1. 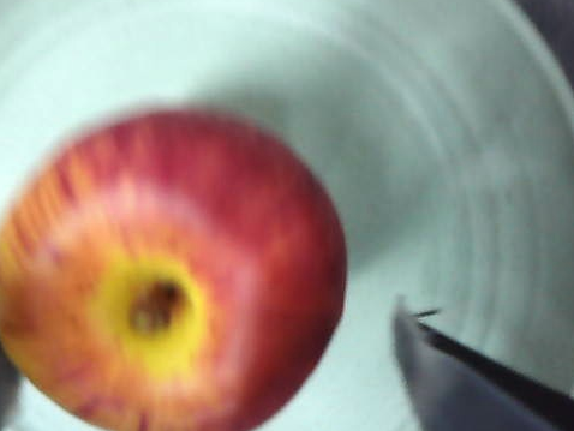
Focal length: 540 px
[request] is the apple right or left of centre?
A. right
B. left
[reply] B
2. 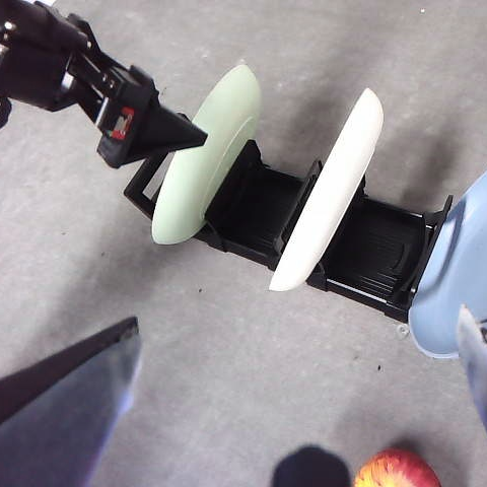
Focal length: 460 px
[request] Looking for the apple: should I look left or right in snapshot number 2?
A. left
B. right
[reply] B
